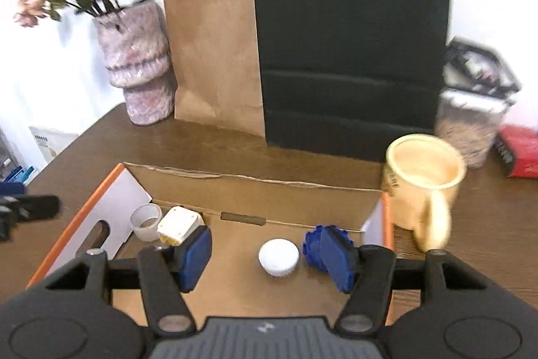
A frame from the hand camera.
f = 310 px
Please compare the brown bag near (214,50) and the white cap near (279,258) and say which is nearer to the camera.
the white cap
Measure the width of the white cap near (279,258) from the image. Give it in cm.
4.4 centimeters
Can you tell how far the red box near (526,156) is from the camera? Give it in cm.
35.4 centimeters
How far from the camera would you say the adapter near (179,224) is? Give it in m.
0.343 meters
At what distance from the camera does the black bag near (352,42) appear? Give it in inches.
14.3 inches
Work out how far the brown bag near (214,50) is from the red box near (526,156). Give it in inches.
21.1 inches
